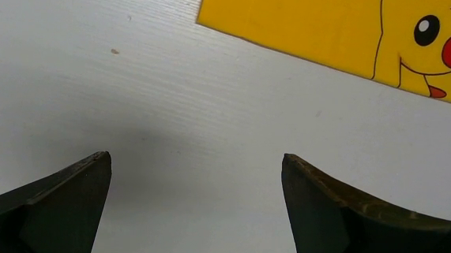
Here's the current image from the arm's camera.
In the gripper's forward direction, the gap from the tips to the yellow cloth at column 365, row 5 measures 18.7 cm.
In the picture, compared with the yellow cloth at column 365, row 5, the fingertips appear lower.
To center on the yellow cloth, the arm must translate right.
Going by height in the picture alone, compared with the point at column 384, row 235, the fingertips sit higher.
